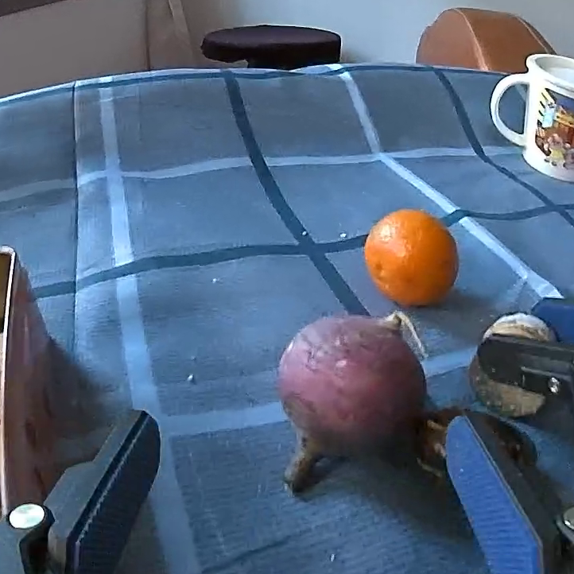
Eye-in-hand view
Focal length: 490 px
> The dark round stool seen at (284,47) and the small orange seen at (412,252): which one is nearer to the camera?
The small orange, it seems.
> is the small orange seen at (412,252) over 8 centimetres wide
No
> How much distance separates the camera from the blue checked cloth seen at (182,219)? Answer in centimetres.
Looks like 28.6 centimetres.
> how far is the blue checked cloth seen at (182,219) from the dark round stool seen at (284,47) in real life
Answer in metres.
They're about 1.858 metres apart.
